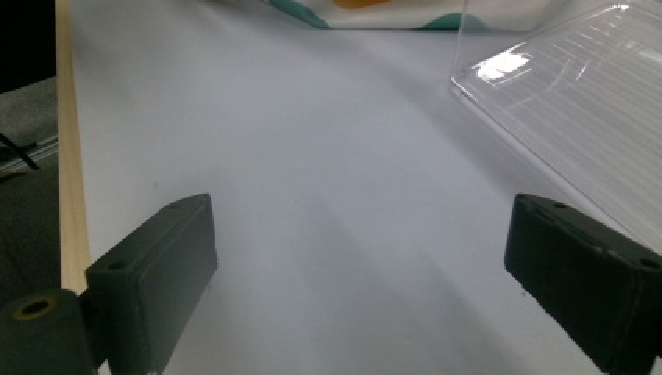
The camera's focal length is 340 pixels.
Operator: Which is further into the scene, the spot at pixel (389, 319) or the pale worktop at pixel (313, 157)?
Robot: pale worktop at pixel (313, 157)
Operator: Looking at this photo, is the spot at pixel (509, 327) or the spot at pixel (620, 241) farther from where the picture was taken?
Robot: spot at pixel (509, 327)
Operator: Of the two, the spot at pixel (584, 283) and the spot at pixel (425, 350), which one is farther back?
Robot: spot at pixel (425, 350)
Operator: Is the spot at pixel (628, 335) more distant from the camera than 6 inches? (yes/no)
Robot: no
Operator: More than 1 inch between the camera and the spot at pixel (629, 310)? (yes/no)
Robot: yes
